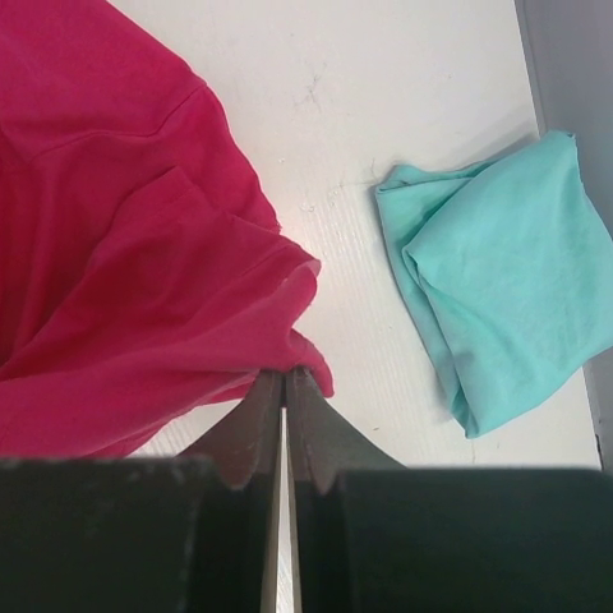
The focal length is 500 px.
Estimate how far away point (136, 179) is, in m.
0.309
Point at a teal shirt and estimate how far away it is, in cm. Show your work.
Location: (503, 258)
Opposite edges: (470, 168), (552, 392)
Size in pixels = sqrt((552 - 470)**2 + (392 - 168)**2) = 239 px
Real size ~ 19.0 cm
Distance from the camera = focal length * real size / size in pixels = 500 * 19.0 / 239 = 39.7 cm
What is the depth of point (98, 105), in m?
0.296
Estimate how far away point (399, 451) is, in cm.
41.7
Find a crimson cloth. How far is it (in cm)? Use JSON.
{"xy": [91, 277], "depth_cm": 29.1}
